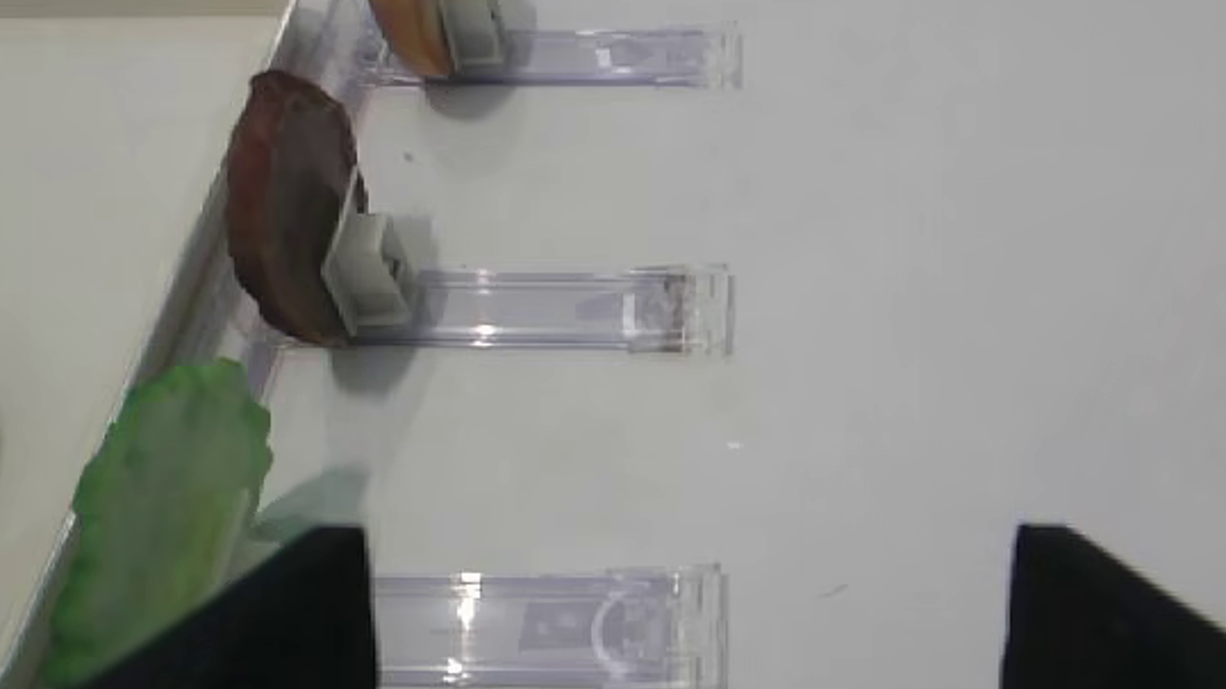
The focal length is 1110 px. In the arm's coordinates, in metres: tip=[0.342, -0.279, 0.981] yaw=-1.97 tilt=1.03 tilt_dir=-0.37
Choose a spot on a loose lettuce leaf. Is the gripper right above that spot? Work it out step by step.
Loose lettuce leaf: pixel (164, 505)
Going straight down, the gripper lands: below the image
Gap right in the image ~ -0.139 m
Gap up in the image ~ 0.090 m
Image right, in the arm's axes = (cos(yaw), sin(yaw)) = (cos(-1.97), sin(-1.97)) = (-0.389, -0.921)
Image up, in the arm's axes = (-sin(yaw), cos(yaw)) = (0.921, -0.389)
Move = gap right * image right + gap up * image up = -0.139 * (-0.389, -0.921) + 0.090 * (0.921, -0.389) = (0.137, 0.093) m
New position = tip + move = (0.342, -0.279) + (0.137, 0.093) = (0.479, -0.186) m
Distance to move = sqrt(0.137**2 + 0.093**2) = 0.166 m
Lined up (within 0.02 m)? 0.166 >= 0.02, so no
